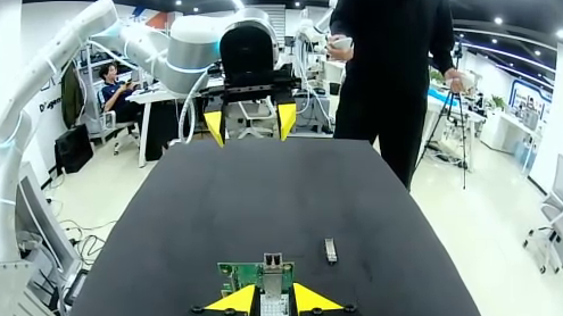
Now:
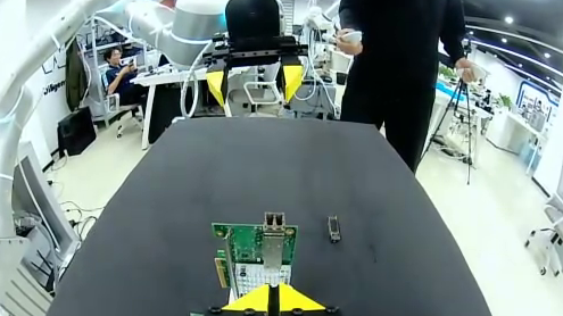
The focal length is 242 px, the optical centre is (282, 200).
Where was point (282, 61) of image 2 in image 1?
[277, 99]
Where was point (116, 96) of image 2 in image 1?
[112, 113]
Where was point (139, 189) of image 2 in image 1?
[140, 215]
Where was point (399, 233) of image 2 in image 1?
[394, 251]
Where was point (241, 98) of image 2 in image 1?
[236, 113]
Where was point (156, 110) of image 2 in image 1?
[152, 127]
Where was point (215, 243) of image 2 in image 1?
[218, 269]
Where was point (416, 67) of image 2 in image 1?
[408, 79]
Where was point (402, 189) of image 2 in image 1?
[395, 205]
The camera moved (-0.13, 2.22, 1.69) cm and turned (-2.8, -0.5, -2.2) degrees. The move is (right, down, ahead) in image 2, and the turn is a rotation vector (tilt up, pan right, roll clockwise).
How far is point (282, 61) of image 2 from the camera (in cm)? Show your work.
Same point in image 1: (277, 99)
Lens distortion: too large to triangulate
Estimated depth ≈ 24.3 cm
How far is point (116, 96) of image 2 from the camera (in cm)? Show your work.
Same point in image 1: (112, 113)
Lens distortion: too large to triangulate
Estimated depth ≈ 217.3 cm
